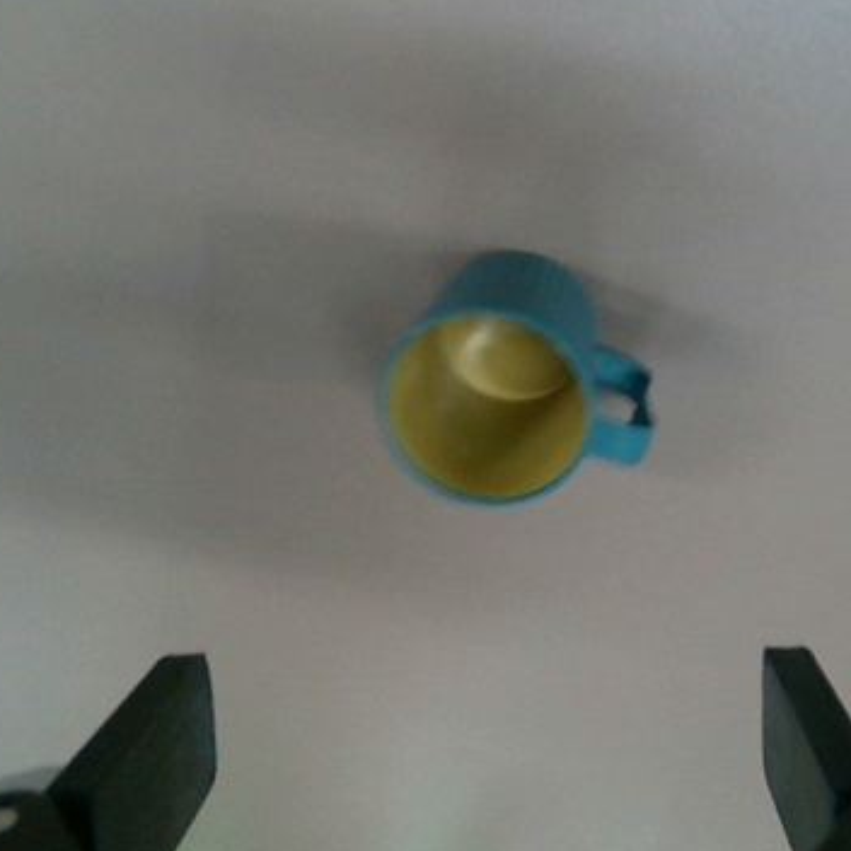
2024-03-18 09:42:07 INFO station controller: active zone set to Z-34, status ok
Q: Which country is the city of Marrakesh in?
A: Marrakesh is in Morocco.
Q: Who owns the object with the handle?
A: I can't tell who owns it from a photo.
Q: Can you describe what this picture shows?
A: A blue mug with a yellow inside sits on a plain pale grey surface, with two dark gripper fingers at the bottom corners.
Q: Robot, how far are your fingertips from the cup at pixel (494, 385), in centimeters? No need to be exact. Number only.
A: 28
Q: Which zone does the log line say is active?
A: Z-34
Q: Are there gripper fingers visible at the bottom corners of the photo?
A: Yes, a dark gripper finger shows in each bottom corner.
